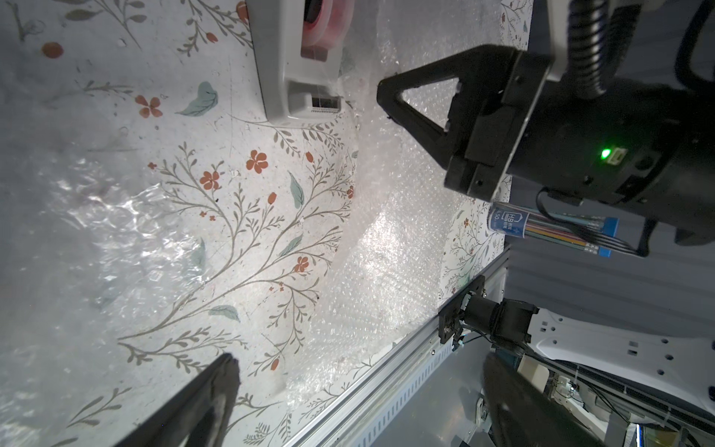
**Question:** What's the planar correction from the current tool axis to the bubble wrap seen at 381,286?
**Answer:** right: 0.032 m, down: 0.132 m

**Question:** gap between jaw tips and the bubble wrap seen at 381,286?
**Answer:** ~0.241 m

